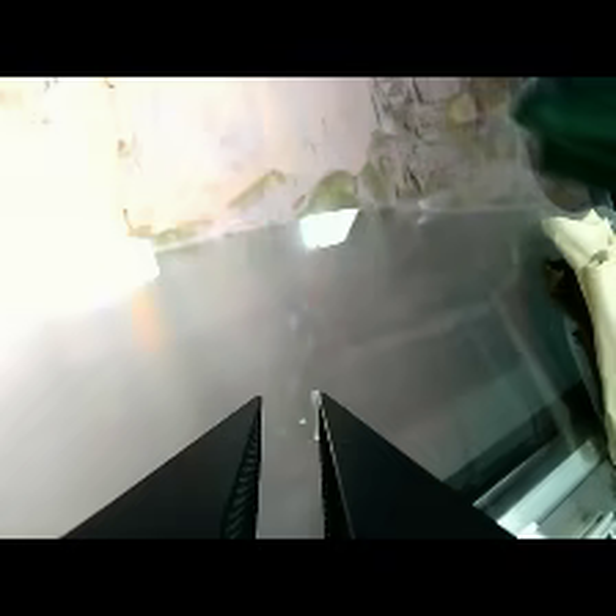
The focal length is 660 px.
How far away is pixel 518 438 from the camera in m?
0.80

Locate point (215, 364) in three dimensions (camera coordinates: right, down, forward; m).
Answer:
(-0.057, 0.037, 0.530)

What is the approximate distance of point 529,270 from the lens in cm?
89.3

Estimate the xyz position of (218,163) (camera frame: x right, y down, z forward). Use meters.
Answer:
(-0.059, -0.133, 0.568)

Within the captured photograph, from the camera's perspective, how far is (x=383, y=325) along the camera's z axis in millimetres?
673

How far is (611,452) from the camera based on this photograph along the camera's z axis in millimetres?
940

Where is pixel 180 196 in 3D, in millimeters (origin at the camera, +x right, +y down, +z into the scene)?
(-87, -99, 535)

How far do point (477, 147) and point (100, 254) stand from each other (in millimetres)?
565

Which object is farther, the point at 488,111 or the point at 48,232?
the point at 488,111

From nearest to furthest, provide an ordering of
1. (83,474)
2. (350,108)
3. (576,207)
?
(83,474), (350,108), (576,207)

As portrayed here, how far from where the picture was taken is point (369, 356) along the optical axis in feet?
2.14

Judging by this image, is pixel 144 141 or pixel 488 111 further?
pixel 488 111

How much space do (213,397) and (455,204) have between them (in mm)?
430

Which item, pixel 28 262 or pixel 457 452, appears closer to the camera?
pixel 28 262

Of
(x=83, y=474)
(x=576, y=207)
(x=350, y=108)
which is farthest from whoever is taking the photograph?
(x=576, y=207)

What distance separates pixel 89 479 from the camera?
446mm

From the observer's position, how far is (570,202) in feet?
3.31

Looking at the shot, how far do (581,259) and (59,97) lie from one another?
2.295 feet

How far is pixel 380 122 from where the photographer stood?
2.396 feet

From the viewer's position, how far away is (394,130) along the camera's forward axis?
74.3cm

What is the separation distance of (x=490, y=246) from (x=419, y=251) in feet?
0.50

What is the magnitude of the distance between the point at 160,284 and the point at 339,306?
194mm

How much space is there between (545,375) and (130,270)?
0.61m
